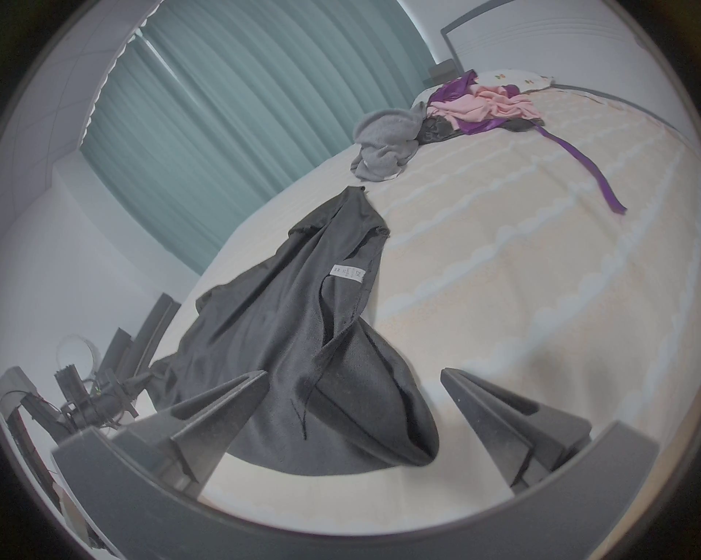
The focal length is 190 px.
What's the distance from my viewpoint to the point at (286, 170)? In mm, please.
1414mm or so.
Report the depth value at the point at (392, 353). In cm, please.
Close to 12.6cm.
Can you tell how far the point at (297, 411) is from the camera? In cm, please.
12.7cm, roughly.
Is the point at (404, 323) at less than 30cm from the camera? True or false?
True.
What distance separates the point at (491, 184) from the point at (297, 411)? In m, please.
It's about 0.307m.
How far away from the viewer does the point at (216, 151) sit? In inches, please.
47.2in or so.
